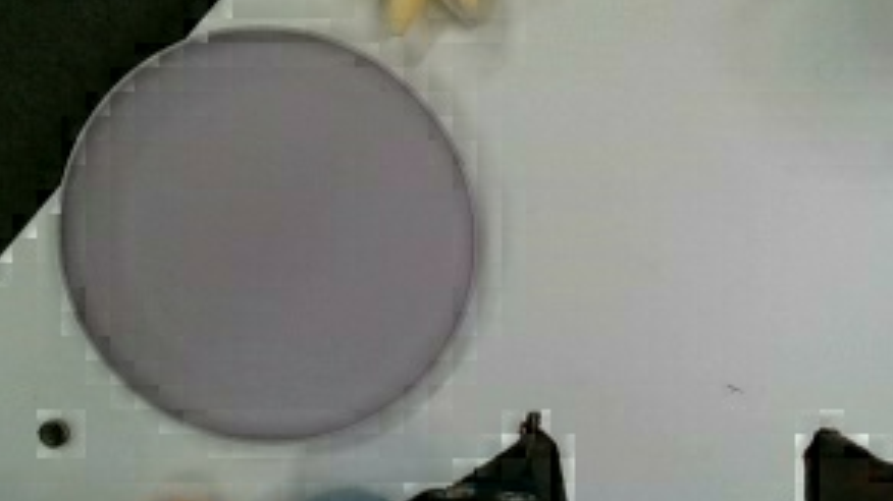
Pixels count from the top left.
<question>Work out how far the round mauve plate is from the camera's viewpoint.</question>
<answer>approx. 519 mm</answer>
<question>how wide would u say the round mauve plate is</question>
<answer>approx. 221 mm</answer>
